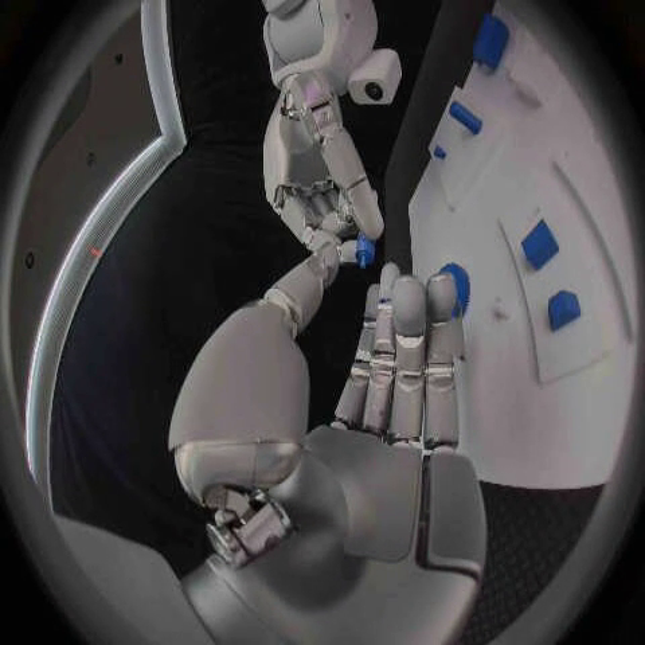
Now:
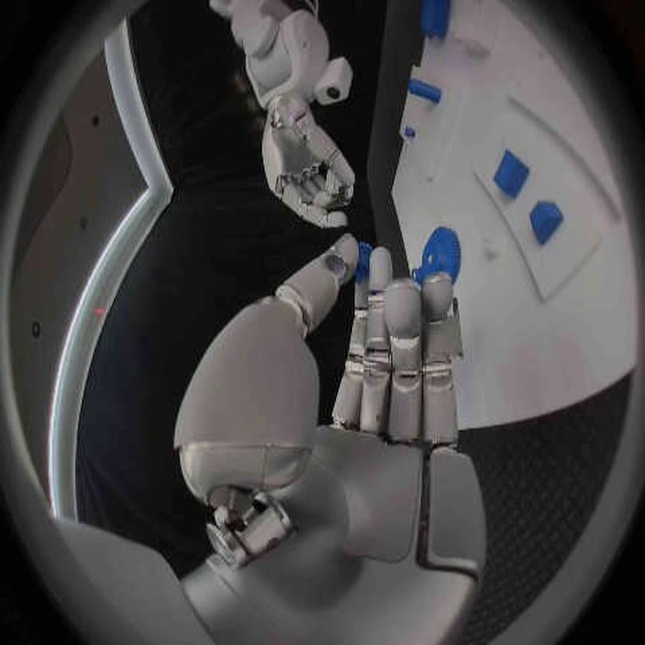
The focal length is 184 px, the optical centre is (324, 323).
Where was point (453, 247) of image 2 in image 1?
[464, 292]
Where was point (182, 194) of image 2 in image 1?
[194, 149]
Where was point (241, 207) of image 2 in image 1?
[251, 177]
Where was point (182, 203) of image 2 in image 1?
[192, 159]
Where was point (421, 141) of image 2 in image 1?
[450, 166]
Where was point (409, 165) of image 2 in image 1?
[431, 186]
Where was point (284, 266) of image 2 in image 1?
[286, 247]
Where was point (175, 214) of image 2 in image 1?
[184, 169]
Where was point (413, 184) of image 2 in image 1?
[432, 207]
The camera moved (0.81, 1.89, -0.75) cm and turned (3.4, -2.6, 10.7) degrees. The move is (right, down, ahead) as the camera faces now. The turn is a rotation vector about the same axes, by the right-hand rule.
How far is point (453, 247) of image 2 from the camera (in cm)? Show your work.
Match in image 1: (464, 292)
Lens distortion: too large to triangulate
Estimated depth ≈ 14.7 cm
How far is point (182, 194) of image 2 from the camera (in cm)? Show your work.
Match in image 1: (194, 149)
Lens distortion: too large to triangulate
Estimated depth ≈ 114.6 cm
